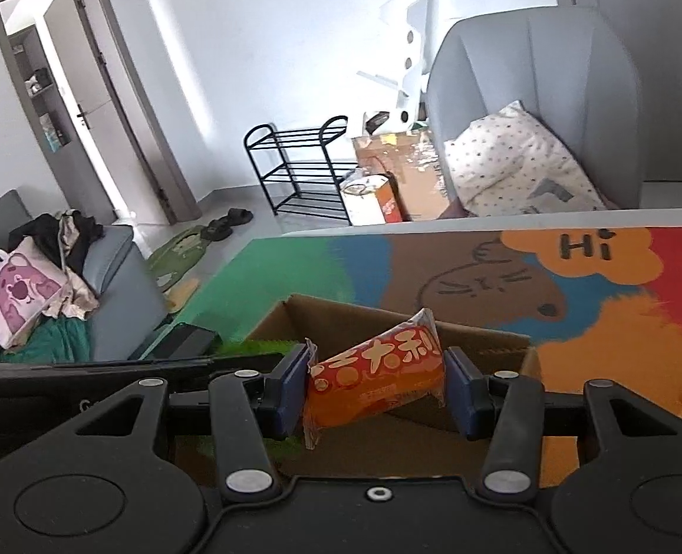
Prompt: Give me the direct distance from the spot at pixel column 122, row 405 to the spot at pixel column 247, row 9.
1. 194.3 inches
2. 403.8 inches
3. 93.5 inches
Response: 3

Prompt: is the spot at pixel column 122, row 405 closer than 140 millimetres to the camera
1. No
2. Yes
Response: 2

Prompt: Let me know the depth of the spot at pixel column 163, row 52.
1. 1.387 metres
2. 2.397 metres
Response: 2

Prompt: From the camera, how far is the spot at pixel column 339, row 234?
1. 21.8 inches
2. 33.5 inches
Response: 1

